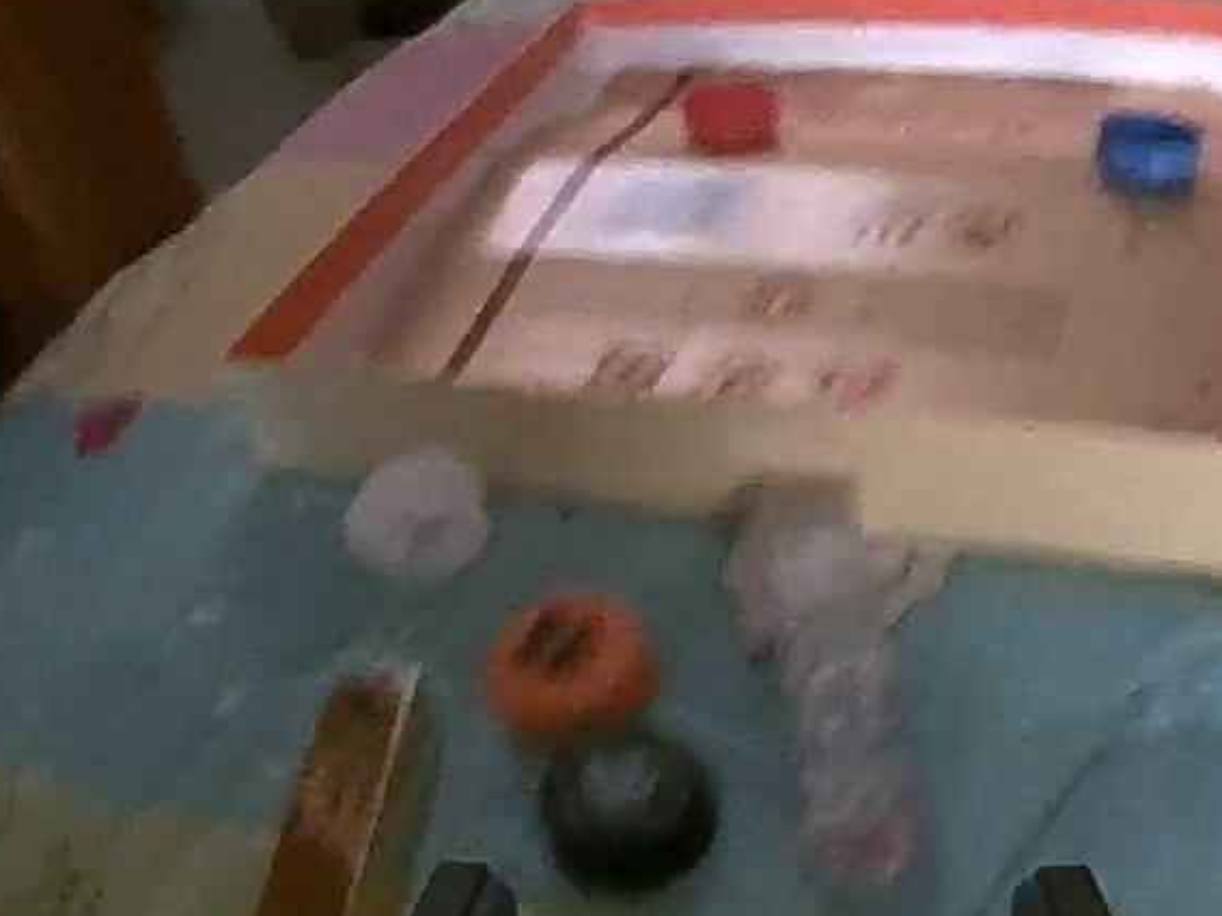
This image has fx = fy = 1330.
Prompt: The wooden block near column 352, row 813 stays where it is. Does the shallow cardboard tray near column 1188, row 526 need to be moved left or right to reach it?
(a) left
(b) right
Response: (a) left

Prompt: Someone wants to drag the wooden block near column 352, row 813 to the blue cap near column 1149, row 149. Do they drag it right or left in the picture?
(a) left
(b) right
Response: (b) right

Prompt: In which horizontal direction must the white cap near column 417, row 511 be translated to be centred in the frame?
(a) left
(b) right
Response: (b) right

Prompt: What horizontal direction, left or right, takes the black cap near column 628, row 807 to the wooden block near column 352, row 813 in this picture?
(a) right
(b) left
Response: (b) left

